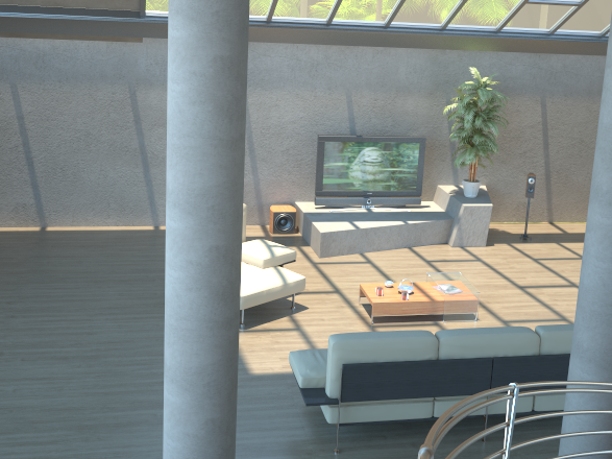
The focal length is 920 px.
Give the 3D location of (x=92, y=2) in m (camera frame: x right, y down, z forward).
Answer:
(-2.51, -2.67, 10.92)

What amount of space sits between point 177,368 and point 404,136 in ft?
29.2

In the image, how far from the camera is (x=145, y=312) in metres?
10.1

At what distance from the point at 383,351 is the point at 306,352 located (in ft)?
2.72

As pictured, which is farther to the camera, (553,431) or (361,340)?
(553,431)

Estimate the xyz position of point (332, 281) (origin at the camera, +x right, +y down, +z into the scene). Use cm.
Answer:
(32, 62, 1128)

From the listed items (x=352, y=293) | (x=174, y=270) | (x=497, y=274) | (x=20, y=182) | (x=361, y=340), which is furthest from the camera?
(x=20, y=182)

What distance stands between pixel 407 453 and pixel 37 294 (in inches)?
195

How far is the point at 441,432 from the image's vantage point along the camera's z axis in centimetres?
240

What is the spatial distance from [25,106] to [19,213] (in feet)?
4.81

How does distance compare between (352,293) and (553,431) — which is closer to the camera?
(553,431)

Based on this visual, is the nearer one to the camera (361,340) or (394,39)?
(361,340)

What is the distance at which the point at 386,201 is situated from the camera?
13302 mm

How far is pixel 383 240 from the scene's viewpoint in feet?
41.0

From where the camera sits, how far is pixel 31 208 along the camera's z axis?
12.8 m

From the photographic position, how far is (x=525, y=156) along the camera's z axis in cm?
1394

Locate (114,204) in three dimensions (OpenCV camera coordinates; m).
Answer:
(-2.66, -0.35, 13.02)

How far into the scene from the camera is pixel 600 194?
16.4ft

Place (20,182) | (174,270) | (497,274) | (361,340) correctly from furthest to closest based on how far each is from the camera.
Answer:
(20,182)
(497,274)
(361,340)
(174,270)

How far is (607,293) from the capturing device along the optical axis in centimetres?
506

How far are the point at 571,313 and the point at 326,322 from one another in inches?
114

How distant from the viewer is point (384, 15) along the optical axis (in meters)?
11.4

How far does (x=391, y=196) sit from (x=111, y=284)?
4425mm
